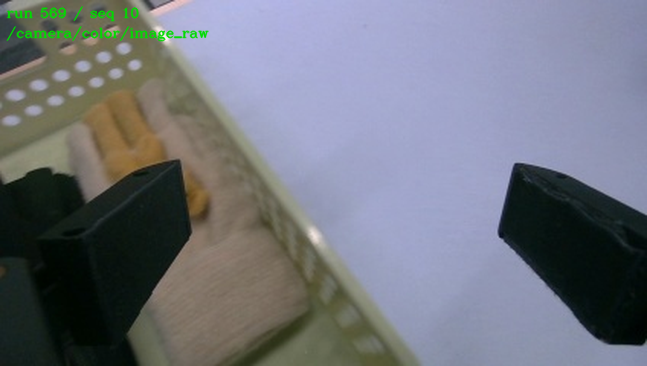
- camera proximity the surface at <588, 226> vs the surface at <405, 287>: The surface at <588, 226>
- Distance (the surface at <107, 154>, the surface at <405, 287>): 20 centimetres
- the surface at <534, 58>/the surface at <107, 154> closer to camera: The surface at <107, 154>
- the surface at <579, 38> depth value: 31 centimetres
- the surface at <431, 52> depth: 30 centimetres
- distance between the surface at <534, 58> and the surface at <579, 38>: 6 centimetres
